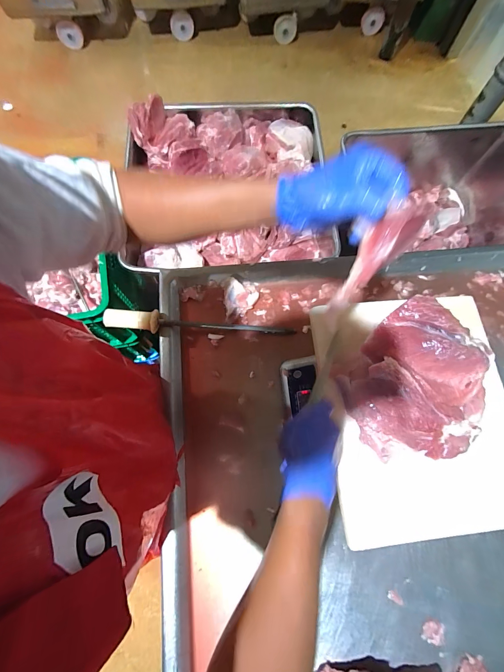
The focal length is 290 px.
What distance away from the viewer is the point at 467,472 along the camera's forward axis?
1.500ft

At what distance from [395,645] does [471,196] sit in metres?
1.581

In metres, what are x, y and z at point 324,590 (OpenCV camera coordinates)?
(0.125, 0.444, 0.506)

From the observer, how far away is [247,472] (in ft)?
1.823

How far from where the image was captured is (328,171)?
0.989 feet

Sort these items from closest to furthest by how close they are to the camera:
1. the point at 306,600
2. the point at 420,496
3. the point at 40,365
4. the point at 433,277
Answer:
the point at 40,365
the point at 306,600
the point at 420,496
the point at 433,277

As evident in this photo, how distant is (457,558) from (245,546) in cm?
38.2

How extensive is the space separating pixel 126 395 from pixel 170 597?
1.379 ft

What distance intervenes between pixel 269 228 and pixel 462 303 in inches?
25.57

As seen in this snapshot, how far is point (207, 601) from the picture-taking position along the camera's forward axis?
0.496 metres

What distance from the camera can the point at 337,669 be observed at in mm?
463

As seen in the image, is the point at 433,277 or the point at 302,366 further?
the point at 433,277

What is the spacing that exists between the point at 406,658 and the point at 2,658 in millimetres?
643

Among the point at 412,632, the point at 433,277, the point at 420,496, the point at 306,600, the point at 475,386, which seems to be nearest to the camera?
the point at 306,600

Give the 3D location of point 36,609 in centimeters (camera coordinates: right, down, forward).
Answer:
(-10.5, 13.3, 14.1)

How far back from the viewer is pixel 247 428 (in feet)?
1.911

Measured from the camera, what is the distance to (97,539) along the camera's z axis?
210mm

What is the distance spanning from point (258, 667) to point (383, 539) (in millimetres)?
270

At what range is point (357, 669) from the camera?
0.459 m

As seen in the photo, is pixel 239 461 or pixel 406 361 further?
pixel 239 461

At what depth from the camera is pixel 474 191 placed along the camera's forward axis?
1.290 metres

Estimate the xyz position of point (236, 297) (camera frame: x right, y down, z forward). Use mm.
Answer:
(-34, -84, 647)

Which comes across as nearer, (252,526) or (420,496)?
(420,496)
